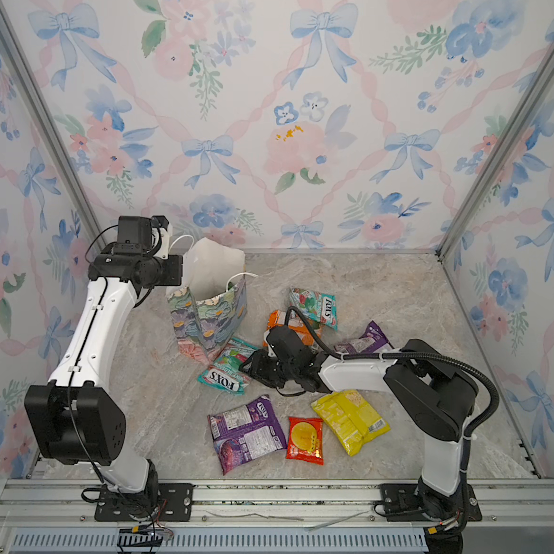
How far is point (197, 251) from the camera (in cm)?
89.3
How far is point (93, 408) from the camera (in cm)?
42.4
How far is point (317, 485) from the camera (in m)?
0.787
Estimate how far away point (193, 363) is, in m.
0.966
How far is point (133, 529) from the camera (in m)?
0.721
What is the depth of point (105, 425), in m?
0.441
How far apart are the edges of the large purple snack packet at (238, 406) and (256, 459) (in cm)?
12.2
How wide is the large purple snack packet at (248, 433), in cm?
16.4
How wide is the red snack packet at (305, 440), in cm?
8.8
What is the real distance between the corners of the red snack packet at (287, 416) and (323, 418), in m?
0.086
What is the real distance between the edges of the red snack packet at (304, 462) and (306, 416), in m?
0.099
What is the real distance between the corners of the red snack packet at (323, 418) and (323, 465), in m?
0.102
